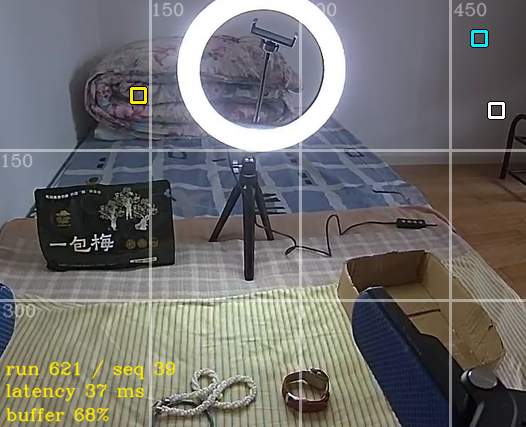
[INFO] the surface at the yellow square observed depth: 1288 mm
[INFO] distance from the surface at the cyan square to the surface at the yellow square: 1846 mm
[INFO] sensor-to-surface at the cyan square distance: 1930 mm
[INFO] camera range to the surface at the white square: 2139 mm
